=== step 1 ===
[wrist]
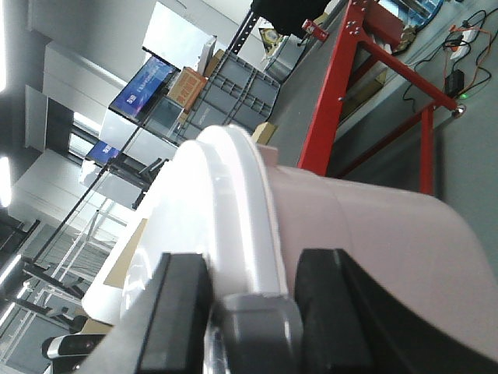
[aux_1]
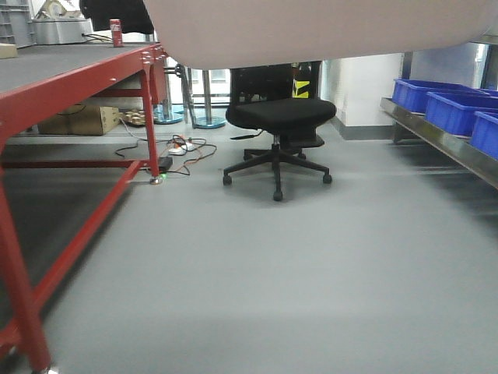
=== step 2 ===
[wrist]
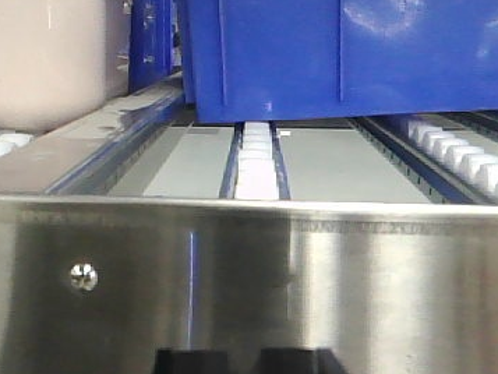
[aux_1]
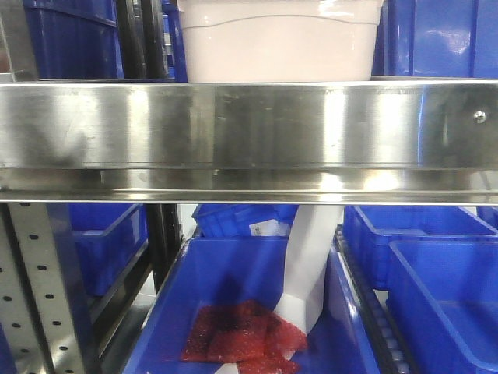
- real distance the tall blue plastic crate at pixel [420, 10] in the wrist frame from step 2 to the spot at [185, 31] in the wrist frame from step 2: 19.1 cm
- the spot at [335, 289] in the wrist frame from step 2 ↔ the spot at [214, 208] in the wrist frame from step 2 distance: 4.7 cm
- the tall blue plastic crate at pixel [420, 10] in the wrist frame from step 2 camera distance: 56.7 cm
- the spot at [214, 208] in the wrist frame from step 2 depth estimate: 21.2 cm
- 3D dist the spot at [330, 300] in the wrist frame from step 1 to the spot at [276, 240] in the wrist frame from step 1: 3.0 cm
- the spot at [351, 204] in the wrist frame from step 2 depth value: 21.4 cm
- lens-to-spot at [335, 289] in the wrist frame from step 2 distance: 21.7 cm
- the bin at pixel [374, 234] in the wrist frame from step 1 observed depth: 14.7 cm
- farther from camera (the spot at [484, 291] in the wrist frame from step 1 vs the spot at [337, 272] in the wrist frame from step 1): the spot at [484, 291] in the wrist frame from step 1
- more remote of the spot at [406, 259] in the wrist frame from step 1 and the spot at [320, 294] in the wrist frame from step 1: the spot at [406, 259] in the wrist frame from step 1
